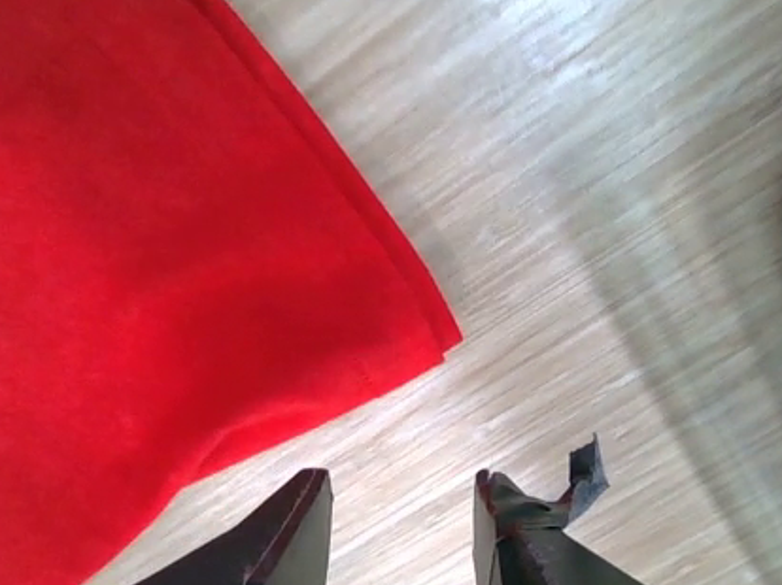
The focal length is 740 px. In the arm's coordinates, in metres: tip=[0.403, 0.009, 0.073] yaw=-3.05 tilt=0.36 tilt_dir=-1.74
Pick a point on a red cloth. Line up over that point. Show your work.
Red cloth: at (104, 267)
Going straight down, the gripper lands at: (383, 362)
Offset right in the image ≈ -0.067 m
Offset up in the image ≈ 0.028 m
Image right, in the arm's axes = (cos(yaw), sin(yaw)) = (cos(-3.05), sin(-3.05)) = (-0.996, -0.091)
Image up, in the arm's axes = (-sin(yaw), cos(yaw)) = (0.091, -0.996)
Move = offset right · image right + offset up · image up = -0.067 · (-0.996, -0.091) + 0.028 · (0.091, -0.996) = (0.069, -0.022) m
Goal = tip + move = (0.403, 0.009) + (0.069, -0.022) = (0.472, -0.013) m
Distance to move = √(0.069² + (-0.022)²) = 0.072 m
Lined up before the move (within 0.02 m)? 0.072 ≥ 0.02, so no
